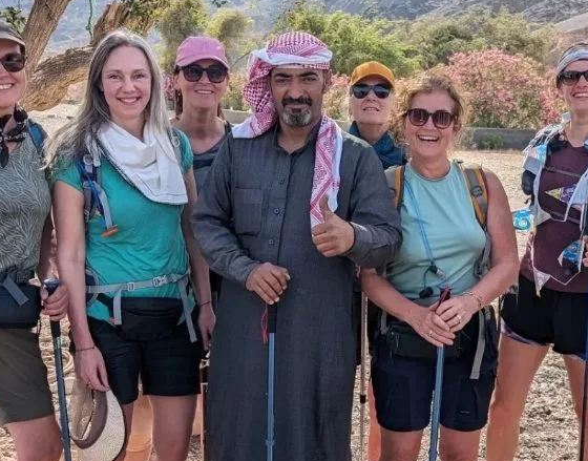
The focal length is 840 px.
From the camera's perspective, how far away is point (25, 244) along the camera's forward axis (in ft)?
10.1

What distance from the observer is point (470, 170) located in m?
3.14

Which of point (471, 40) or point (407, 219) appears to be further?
point (471, 40)

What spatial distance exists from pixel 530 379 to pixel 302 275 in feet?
4.04

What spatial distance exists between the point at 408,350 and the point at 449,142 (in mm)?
789

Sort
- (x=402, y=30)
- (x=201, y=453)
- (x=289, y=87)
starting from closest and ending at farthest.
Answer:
(x=289, y=87)
(x=201, y=453)
(x=402, y=30)

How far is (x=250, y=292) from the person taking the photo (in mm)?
2958

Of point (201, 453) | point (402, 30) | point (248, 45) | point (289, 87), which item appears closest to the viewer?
point (289, 87)

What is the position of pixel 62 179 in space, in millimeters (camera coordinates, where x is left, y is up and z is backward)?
(823, 186, -3069)

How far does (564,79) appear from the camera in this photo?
3417mm

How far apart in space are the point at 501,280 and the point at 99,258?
1.46 metres

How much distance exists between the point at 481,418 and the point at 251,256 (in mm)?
1037

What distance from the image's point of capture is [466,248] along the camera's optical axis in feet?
9.94

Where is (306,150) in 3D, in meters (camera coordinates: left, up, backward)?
(-0.04, 0.29, -3.00)

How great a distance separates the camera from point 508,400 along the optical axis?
3.53 metres

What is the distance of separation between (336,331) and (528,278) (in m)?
1.03

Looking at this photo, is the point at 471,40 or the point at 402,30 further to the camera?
the point at 402,30

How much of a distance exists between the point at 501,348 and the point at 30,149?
6.76 ft

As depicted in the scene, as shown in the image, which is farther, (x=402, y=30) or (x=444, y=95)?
(x=402, y=30)

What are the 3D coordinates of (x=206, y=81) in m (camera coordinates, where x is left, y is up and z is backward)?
(0.38, 0.65, -3.67)

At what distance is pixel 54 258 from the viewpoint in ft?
11.2

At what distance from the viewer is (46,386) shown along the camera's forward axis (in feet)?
10.6

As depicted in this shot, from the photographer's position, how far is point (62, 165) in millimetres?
3080
